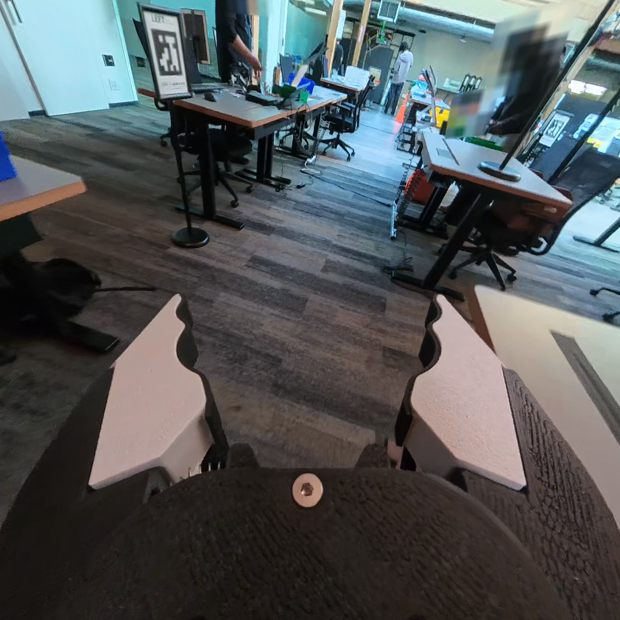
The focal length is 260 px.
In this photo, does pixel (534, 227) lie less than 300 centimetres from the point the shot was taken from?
yep
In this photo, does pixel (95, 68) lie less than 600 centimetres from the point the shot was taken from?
yep
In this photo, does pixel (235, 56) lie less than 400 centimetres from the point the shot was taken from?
yep
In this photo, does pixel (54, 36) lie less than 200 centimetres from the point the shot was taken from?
nope
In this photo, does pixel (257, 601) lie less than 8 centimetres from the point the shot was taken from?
yep
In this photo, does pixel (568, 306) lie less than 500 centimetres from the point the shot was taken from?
yep
